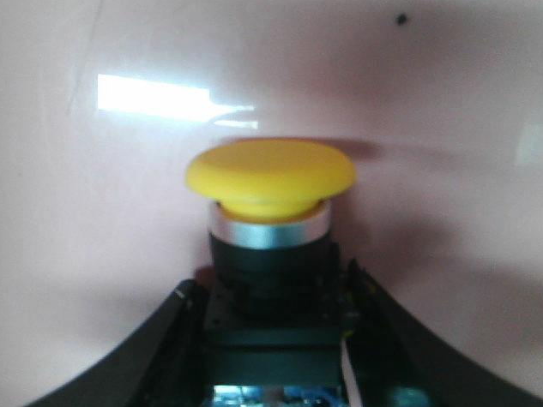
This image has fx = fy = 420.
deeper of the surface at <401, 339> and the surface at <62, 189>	the surface at <62, 189>
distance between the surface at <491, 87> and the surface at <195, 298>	9.2 cm
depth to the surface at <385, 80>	11.0 cm
